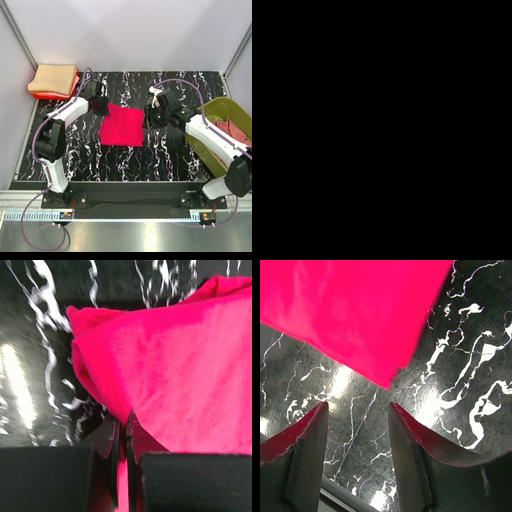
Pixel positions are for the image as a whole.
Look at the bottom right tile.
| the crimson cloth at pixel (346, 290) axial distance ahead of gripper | 175 millimeters |
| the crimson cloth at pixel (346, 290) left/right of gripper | left |
